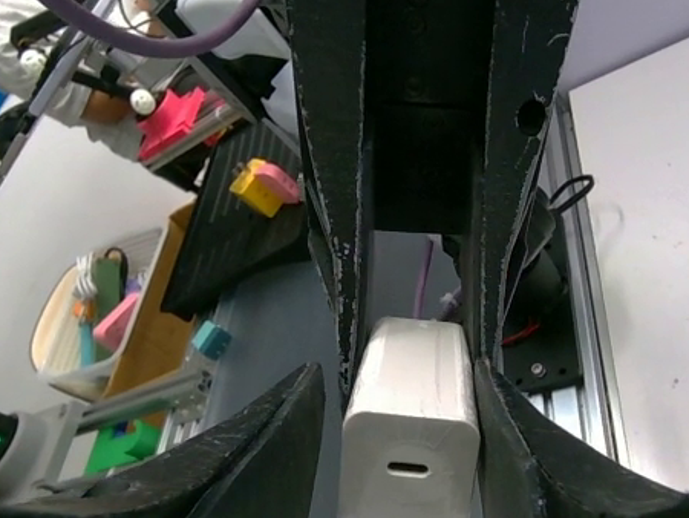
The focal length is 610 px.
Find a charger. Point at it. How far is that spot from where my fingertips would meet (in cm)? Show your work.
Where the fingertips would meet: at (396, 375), depth ≈ 14.9 cm
Charger: at (406, 503), depth ≈ 13.1 cm
Ahead = object depth − fingertip depth = 13.1 − 14.9 = -1.8 cm
Right of the fingertips ≈ 0.3 cm
Down from the fingertips ≈ 2.6 cm
Straight-line distance = √(ahead² + right² + down²) = √((-1.8)² + 0.3² + 2.6²) = 3.2 cm
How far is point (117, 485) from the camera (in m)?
0.076
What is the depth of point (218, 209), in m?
1.012
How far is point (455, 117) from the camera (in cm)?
15.7
